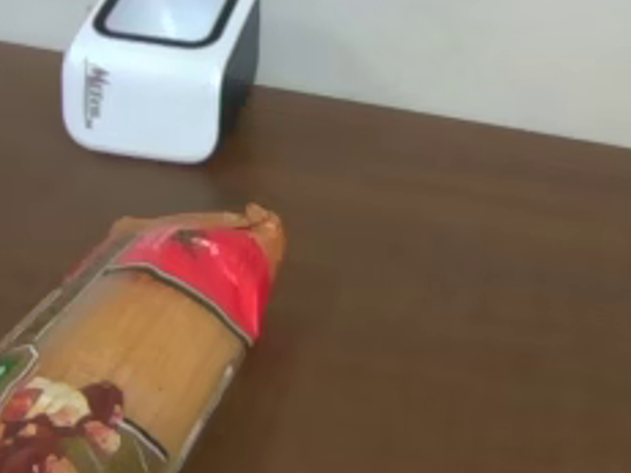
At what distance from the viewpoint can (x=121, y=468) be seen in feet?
0.97

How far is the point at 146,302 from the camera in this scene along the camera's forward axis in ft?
1.18

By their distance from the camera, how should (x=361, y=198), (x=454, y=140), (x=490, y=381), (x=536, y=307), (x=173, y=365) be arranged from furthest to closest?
(x=454, y=140) → (x=361, y=198) → (x=536, y=307) → (x=490, y=381) → (x=173, y=365)

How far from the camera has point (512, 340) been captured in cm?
40.5

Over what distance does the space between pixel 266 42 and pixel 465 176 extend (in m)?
0.19

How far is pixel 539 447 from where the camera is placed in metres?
0.34

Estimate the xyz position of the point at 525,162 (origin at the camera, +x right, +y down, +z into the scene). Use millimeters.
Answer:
(139, -49, 571)

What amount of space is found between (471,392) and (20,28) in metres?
0.48

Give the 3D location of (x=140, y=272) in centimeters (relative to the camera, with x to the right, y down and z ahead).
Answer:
(-6.6, 1.4, 37.3)

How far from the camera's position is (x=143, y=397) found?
1.048ft

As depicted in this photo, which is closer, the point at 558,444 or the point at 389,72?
the point at 558,444

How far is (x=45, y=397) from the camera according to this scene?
1.011 feet

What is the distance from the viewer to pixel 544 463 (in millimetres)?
338

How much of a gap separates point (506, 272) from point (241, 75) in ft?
0.75

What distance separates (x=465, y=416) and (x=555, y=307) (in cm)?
9.6

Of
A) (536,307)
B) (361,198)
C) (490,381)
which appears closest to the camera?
(490,381)

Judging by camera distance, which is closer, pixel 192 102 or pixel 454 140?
pixel 192 102

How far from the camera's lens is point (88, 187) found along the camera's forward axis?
0.52m

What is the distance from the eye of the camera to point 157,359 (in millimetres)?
337

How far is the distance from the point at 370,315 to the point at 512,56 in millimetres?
261

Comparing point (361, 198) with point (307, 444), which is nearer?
point (307, 444)

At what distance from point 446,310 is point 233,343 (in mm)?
110

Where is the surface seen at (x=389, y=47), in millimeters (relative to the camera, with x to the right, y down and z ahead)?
(53, -131, 619)
